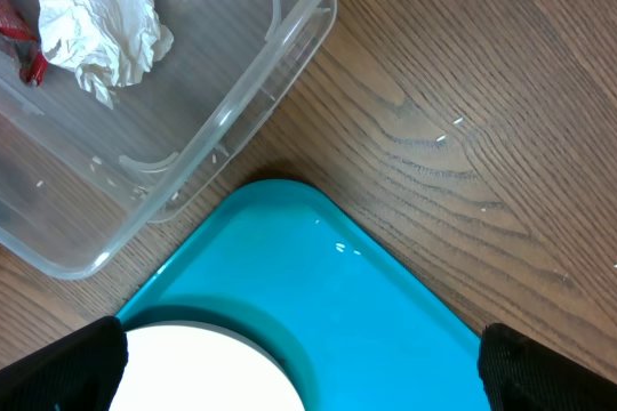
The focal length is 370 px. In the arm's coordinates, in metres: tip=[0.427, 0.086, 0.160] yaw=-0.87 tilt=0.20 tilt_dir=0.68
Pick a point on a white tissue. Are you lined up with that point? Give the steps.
White tissue: pixel (105, 39)
Spot straight below the gripper: (303, 196)
Offset right in the picture ≈ -0.101 m
Offset up in the picture ≈ 0.091 m
Picture right, in the arm's axes = (cos(yaw), sin(yaw)) = (cos(-0.87), sin(-0.87)) = (0.645, -0.764)
Picture up, in the arm's axes = (-sin(yaw), cos(yaw)) = (0.764, 0.645)
Move = offset right × picture right + offset up × picture up = -0.101 × (0.645, -0.764) + 0.091 × (0.764, 0.645) = (0.004, 0.136) m
New position = tip + move = (0.427, 0.086) + (0.004, 0.136) = (0.431, 0.222) m
Length of the move = √(0.004² + 0.136²) = 0.136 m
Lined up (within 0.02 m)? 0.136 ≥ 0.02, so no
